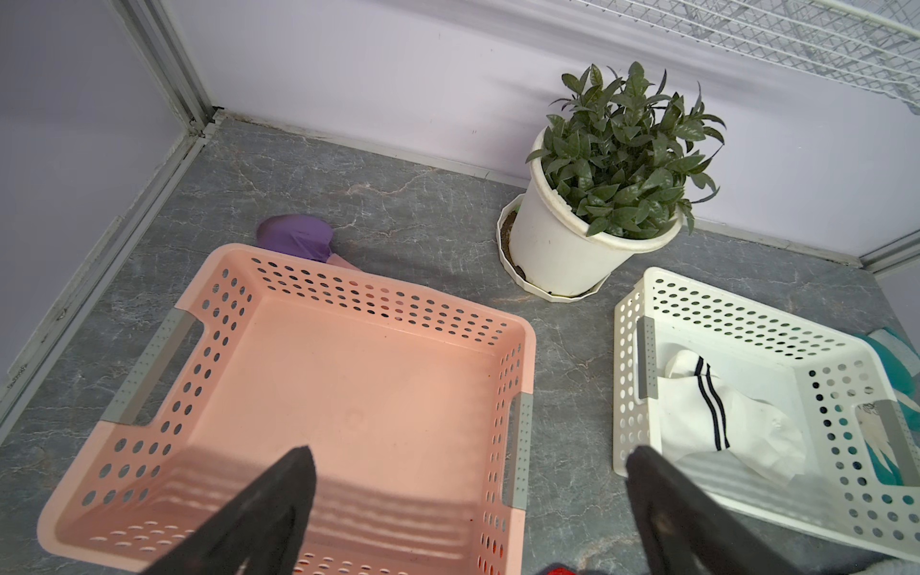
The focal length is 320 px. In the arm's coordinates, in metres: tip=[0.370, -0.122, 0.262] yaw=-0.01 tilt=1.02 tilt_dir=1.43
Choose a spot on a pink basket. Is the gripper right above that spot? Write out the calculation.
Pink basket: at (362, 366)
Spot straight below the gripper: (408, 480)
Error right in the image ≈ -0.057 m
Error up in the image ≈ 0.097 m
Image right, in the arm's axes = (cos(yaw), sin(yaw)) = (cos(-0.01), sin(-0.01)) = (1.000, -0.010)
Image up, in the arm's axes = (-sin(yaw), cos(yaw)) = (0.010, 1.000)
Move = error right × image right + error up × image up = -0.057 × (1.000, -0.010) + 0.097 × (0.010, 1.000) = (-0.056, 0.098) m
Goal = tip + move = (0.370, -0.122) + (-0.056, 0.098) = (0.314, -0.024) m
Length of the move = √((-0.056)² + 0.098²) = 0.113 m
Lined up (within 0.02 m)? 0.113 ≥ 0.02, so no
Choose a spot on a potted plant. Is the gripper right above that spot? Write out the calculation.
Potted plant: at (605, 206)
Spot straight below the gripper: (408, 480)
Error right in the image ≈ 0.152 m
Error up in the image ≈ 0.203 m
Image right, in the arm's axes = (cos(yaw), sin(yaw)) = (cos(-0.01), sin(-0.01)) = (1.000, -0.010)
Image up, in the arm's axes = (-sin(yaw), cos(yaw)) = (0.010, 1.000)
Move = error right × image right + error up × image up = 0.152 × (1.000, -0.010) + 0.203 × (0.010, 1.000) = (0.154, 0.201) m
Goal = tip + move = (0.370, -0.122) + (0.154, 0.201) = (0.524, 0.079) m
Length of the move = √(0.154² + 0.201²) = 0.253 m
Lined up (within 0.02 m)? 0.253 ≥ 0.02, so no
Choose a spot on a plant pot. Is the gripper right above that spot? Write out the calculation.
Plant pot: at (563, 260)
Spot straight below the gripper: (408, 480)
Error right in the image ≈ 0.146 m
Error up in the image ≈ 0.194 m
Image right, in the arm's axes = (cos(yaw), sin(yaw)) = (cos(-0.01), sin(-0.01)) = (1.000, -0.010)
Image up, in the arm's axes = (-sin(yaw), cos(yaw)) = (0.010, 1.000)
Move = error right × image right + error up × image up = 0.146 × (1.000, -0.010) + 0.194 × (0.010, 1.000) = (0.148, 0.193) m
Goal = tip + move = (0.370, -0.122) + (0.148, 0.193) = (0.518, 0.071) m
Length of the move = √(0.148² + 0.193²) = 0.243 m
Lined up (within 0.02 m)? 0.243 ≥ 0.02, so no
